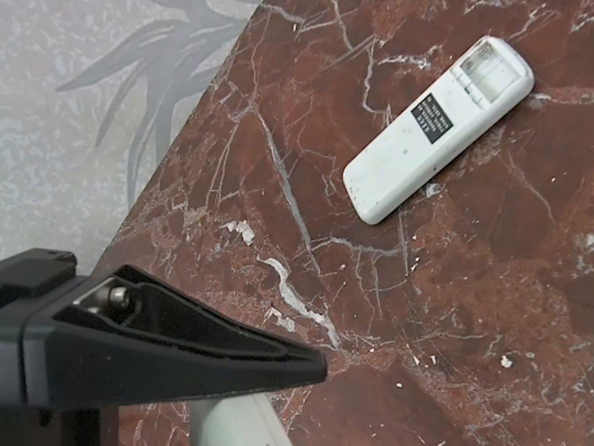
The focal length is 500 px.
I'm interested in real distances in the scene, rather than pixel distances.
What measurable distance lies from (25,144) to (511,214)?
22.54 inches

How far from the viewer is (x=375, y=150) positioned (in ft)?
1.202

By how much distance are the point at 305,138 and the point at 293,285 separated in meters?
0.133

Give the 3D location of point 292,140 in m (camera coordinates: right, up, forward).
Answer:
(-0.003, 0.066, 0.472)

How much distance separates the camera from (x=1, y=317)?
0.409 feet

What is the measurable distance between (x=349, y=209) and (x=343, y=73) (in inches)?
5.31

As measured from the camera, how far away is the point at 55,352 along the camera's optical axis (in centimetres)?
12.1

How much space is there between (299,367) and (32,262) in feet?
0.293

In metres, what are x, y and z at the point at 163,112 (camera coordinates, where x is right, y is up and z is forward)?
(-0.174, 0.130, 0.705)

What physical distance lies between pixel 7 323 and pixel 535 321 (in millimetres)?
237

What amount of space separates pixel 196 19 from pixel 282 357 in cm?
61.1

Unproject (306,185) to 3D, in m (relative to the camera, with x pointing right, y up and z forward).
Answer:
(0.008, 0.026, 0.433)

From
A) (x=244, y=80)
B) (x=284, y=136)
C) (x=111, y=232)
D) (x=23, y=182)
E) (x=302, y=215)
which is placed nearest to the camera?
(x=302, y=215)

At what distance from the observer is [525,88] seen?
315 mm

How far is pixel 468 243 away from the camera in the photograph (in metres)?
0.304

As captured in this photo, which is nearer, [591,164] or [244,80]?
[591,164]

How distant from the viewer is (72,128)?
0.661 m

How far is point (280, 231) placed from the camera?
0.430 m

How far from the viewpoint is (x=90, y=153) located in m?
0.680

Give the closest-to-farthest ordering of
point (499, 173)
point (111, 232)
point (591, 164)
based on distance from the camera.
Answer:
point (591, 164) → point (499, 173) → point (111, 232)

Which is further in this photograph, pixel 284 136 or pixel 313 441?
pixel 284 136

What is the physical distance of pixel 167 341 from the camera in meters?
0.136

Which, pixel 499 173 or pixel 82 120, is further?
pixel 82 120
